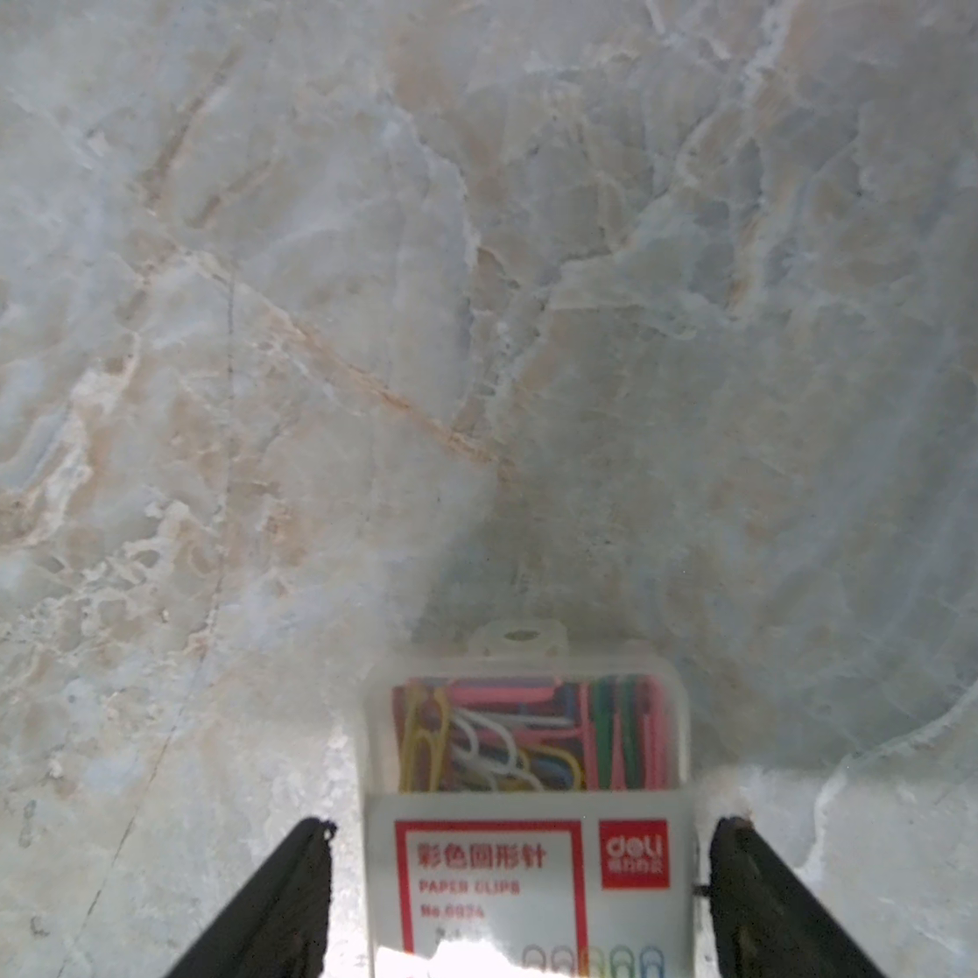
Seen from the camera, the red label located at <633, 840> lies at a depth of 9 centimetres.
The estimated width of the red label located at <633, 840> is 1 centimetre.
